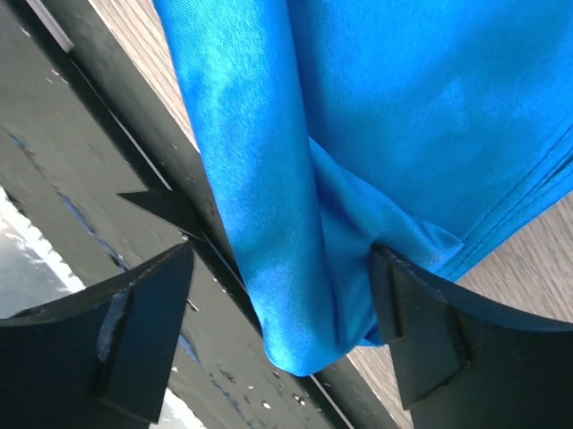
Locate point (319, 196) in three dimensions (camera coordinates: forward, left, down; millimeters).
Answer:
(140, -12, -7)

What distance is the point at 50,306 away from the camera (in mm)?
84

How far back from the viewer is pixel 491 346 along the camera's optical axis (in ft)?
0.213

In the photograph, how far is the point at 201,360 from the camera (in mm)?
236

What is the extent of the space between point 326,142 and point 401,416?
0.522 feet

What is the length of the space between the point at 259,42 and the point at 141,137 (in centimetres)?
11.8

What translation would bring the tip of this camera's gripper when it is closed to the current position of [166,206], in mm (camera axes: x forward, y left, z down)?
(41, 63, -22)

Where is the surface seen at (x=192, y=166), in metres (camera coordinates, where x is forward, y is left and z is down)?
(0.193, 0.053, -0.026)

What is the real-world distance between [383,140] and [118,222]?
0.524ft

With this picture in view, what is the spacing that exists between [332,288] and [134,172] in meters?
0.124

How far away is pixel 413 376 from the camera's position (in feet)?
0.347

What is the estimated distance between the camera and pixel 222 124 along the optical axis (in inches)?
4.57

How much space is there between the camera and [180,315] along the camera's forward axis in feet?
0.444

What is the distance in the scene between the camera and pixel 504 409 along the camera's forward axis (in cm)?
6.5

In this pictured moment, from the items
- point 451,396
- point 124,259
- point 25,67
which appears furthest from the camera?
point 124,259

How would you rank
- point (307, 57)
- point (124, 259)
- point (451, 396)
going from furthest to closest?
1. point (124, 259)
2. point (307, 57)
3. point (451, 396)

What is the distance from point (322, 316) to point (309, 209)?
4.4cm

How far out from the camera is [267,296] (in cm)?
13.5

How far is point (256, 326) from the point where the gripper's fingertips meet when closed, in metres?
0.081

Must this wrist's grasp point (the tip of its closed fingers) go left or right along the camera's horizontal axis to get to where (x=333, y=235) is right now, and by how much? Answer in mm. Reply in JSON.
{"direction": "right", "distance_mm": 21}

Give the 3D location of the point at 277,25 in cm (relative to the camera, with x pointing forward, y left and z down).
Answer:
(10.8, 0.3, -5.9)

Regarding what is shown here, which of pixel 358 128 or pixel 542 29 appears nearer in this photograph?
pixel 542 29

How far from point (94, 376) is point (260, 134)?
80 millimetres

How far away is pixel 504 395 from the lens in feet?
0.207

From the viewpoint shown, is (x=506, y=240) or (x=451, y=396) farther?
(x=506, y=240)

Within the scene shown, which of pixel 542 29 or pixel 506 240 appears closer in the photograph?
pixel 542 29

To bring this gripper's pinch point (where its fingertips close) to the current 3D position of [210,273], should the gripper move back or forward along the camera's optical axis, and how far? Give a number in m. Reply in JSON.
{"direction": "forward", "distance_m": 0.052}
